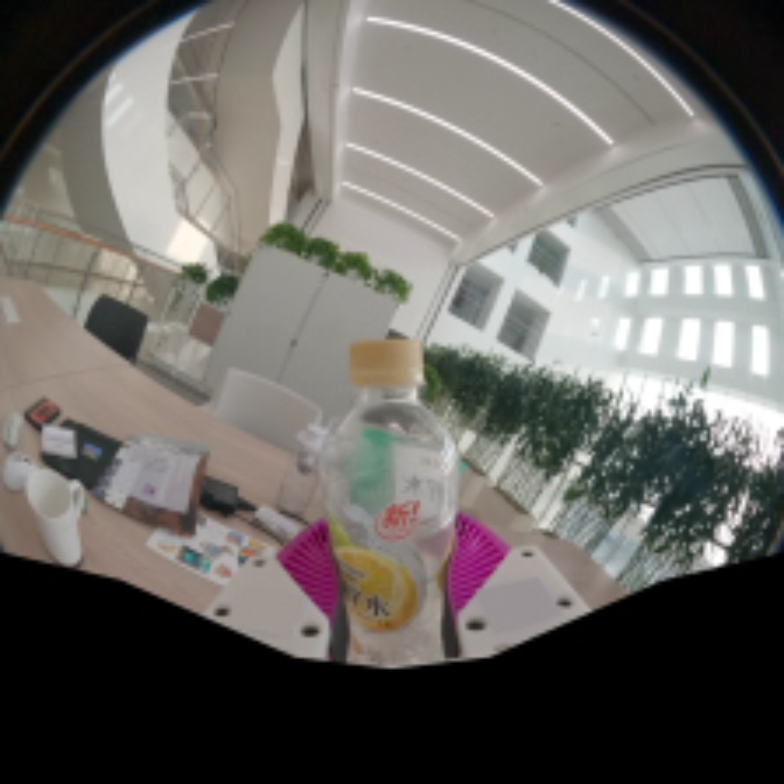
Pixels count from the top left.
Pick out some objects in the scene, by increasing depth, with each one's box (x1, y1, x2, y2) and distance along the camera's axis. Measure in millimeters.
colorful printed paper: [147, 518, 276, 584], 379 mm
white chair: [206, 368, 322, 452], 1003 mm
green plant: [178, 262, 210, 284], 2571 mm
green plant: [514, 368, 612, 480], 2723 mm
green plant: [259, 224, 308, 256], 2741 mm
green plant: [206, 273, 238, 304], 2763 mm
white cabinet: [206, 248, 399, 420], 2802 mm
green plant: [301, 238, 340, 270], 2862 mm
green plant: [336, 252, 374, 284], 2951 mm
green plant: [368, 270, 413, 304], 3067 mm
green plant: [444, 346, 504, 441], 4720 mm

